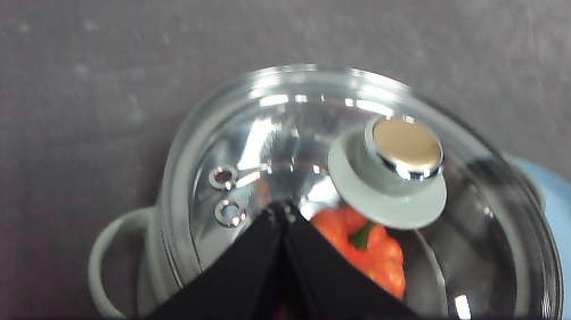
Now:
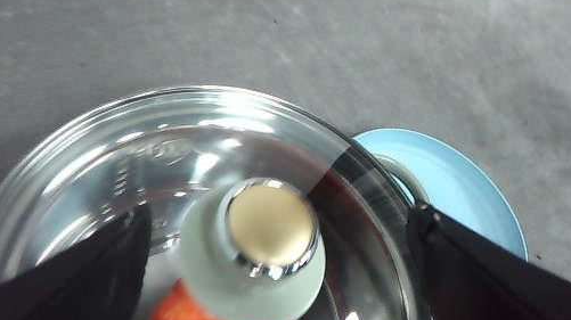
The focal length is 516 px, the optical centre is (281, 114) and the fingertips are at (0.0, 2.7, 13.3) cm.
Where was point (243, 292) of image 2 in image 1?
[383, 195]
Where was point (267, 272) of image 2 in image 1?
[404, 174]
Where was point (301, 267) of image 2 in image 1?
[432, 177]
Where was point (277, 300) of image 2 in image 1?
[409, 206]
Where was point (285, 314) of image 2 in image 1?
[415, 218]
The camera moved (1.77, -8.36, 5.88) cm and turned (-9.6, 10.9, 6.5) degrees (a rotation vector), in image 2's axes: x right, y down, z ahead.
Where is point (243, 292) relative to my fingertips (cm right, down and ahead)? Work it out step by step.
Same point in image 1: (383, 195)
Lens distortion: small
Corrected for the turn = (383, 195) rotated by (9.6, -10.9, -6.5) degrees = (286, 101)
Parallax in y = 101 - 292 = -191 px
Pixels from centre = 101 - 114 = -13 px
Depth = (focal length * move down - pixels from centre * move ahead) / parallax = (516 * (-8.36) - (-13) * 5.88) / (-191) = (-4313.76 - (-76.44)) / (-191) = -4237.32 / (-191) = 22.2 cm
Right of the camera = (x - centre x) * depth / focal length = (243 - 281) * 22.2 / 516 = -1.6 cm
Down from the camera = (y - centre y) * depth / focal length = (292 - 114) * 22.2 / 516 = 7.7 cm
From the fingertips = (right, down, depth) - fingertips = (-1.6, 7.7, 22.2) - (0.0, 2.7, 13.3) = (-1.6, 5.0, 8.9) cm
Would the fingertips close on that exact spot? no
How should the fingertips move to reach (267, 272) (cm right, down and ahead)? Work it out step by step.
Same point in image 1: (404, 174)
Lens distortion: small
Corrected for the turn = (404, 174) rotated by (9.6, -10.9, -6.5) degrees = (304, 78)
Parallax in y = 78 - 272 = -194 px
Pixels from centre = 78 - 114 = -36 px
Depth = (focal length * move down - pixels from centre * move ahead) / parallax = (516 * (-8.36) - (-36) * 5.88) / (-194) = (-4313.76 - (-211.68)) / (-194) = -4102.08 / (-194) = 21.1 cm
Right of the camera = (x - centre x) * depth / focal length = (267 - 281) * 21.1 / 516 = -0.6 cm
Down from the camera = (y - centre y) * depth / focal length = (272 - 114) * 21.1 / 516 = 6.5 cm
From the fingertips = (right, down, depth) - fingertips = (-0.6, 6.5, 21.1) - (0.0, 2.7, 13.3) = (-0.6, 3.8, 7.8) cm
Would the fingertips close on that exact spot? no
